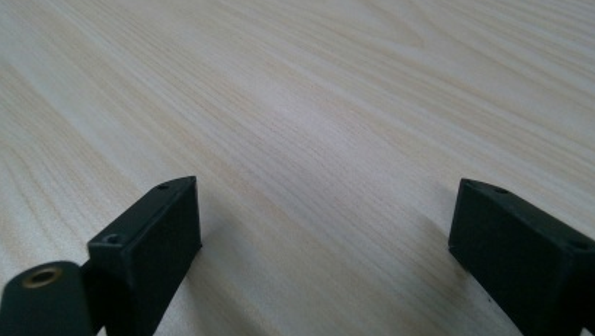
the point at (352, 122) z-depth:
12.4 cm
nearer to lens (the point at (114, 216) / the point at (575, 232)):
The point at (575, 232)
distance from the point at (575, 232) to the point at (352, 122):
7.6 cm
